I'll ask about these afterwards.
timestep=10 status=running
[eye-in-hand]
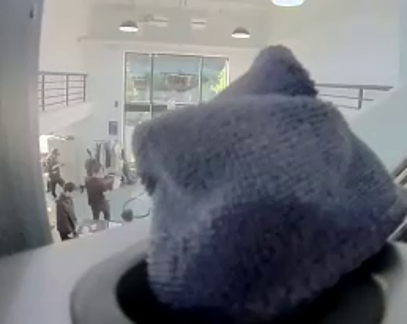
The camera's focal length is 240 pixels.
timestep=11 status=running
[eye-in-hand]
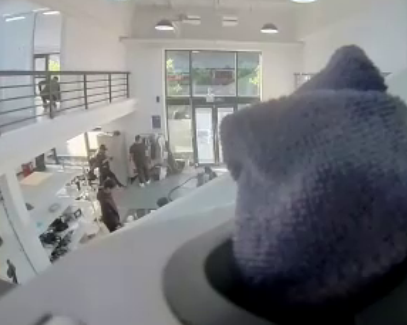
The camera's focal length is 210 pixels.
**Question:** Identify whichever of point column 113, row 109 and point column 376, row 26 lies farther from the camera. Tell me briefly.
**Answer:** Point column 113, row 109.

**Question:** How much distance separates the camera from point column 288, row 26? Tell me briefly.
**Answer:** Estimated at 4.35m.

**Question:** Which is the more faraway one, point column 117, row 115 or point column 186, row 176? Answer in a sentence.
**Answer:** The more distant is point column 186, row 176.

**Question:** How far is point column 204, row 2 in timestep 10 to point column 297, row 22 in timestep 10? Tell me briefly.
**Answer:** Roughly 1.97m in a straight line.

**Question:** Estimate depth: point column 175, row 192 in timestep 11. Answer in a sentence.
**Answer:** Its depth is about 5.42m.

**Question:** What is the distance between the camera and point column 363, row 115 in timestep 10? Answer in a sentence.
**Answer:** I'd estimate 1.27m.

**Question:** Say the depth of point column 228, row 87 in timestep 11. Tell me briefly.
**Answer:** Depth: 5.45m.

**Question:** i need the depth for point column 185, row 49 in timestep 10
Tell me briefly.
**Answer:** 5.12m from the camera.

